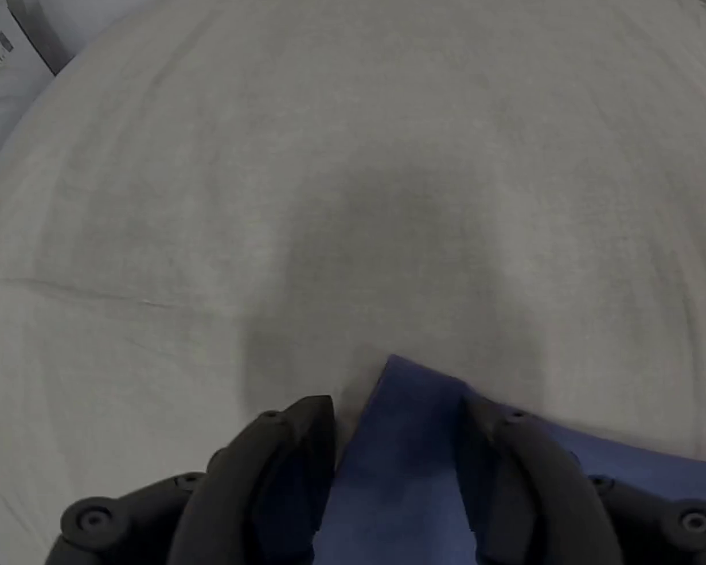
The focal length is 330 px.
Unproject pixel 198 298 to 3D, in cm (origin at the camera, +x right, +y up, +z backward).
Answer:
(-7.1, -0.8, -13.9)

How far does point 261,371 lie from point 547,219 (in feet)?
0.445

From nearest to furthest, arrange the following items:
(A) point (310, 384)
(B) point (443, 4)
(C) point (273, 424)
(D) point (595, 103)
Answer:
(C) point (273, 424)
(A) point (310, 384)
(D) point (595, 103)
(B) point (443, 4)

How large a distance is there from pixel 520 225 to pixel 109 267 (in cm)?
21.7

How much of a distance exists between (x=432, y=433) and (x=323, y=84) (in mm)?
202

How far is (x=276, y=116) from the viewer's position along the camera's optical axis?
177 millimetres

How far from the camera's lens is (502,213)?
12.8 cm

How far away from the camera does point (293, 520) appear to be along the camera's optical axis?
78mm

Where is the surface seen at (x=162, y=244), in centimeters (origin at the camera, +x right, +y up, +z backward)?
(-10.2, 1.8, -15.5)

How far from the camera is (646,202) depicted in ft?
0.378

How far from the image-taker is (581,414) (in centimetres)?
9.4

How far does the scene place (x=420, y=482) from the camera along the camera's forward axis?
102 millimetres

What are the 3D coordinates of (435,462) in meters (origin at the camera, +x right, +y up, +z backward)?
(0.027, -0.064, -0.102)

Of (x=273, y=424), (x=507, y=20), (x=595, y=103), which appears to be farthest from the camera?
(x=507, y=20)

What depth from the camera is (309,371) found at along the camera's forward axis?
119 mm

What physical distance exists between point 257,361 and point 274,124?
133 mm

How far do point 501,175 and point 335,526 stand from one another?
166 millimetres

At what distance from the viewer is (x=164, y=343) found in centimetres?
13.4

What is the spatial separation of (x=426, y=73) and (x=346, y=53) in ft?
0.215

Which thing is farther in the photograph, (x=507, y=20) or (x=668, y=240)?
(x=507, y=20)

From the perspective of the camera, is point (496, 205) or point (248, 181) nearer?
point (496, 205)

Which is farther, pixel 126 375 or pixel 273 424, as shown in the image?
pixel 126 375

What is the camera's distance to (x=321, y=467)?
102 millimetres
